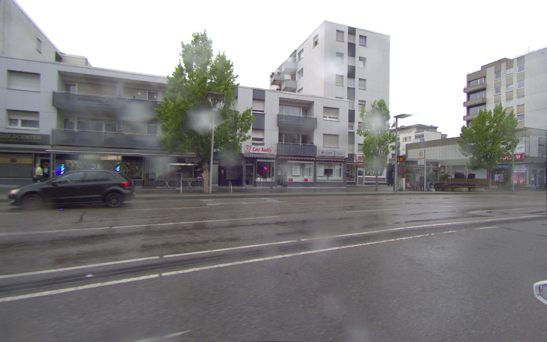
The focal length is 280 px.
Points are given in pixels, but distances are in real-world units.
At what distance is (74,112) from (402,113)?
26852 mm

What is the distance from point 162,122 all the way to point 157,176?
5.66 meters

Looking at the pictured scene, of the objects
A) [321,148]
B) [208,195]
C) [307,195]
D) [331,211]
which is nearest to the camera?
[331,211]

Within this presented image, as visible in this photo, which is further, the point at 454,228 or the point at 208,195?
the point at 208,195

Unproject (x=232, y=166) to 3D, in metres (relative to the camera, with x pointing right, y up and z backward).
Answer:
(-4.34, 0.68, -28.21)

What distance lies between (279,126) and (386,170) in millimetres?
23247

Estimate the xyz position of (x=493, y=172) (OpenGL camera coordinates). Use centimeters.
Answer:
(2919, 9, -3759)

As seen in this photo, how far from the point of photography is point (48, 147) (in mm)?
21796

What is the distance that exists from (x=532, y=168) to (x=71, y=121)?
56001 millimetres

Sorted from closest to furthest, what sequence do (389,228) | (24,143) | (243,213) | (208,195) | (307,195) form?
(389,228) < (243,213) < (208,195) < (307,195) < (24,143)

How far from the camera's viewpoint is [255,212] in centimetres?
916

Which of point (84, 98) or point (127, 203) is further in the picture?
point (84, 98)

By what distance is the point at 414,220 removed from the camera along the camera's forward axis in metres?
8.45

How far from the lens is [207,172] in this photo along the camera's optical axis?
20680 mm

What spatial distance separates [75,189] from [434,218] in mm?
12390

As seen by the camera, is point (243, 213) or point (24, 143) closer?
point (243, 213)

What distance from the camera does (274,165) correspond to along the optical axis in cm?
2755

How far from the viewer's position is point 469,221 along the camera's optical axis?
830cm

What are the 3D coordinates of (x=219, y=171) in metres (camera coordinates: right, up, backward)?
(-5.61, 0.12, -27.96)

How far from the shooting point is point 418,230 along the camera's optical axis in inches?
266

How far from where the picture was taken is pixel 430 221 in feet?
27.2

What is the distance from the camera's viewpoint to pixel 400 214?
9.53 m

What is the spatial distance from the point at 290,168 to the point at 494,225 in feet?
70.9
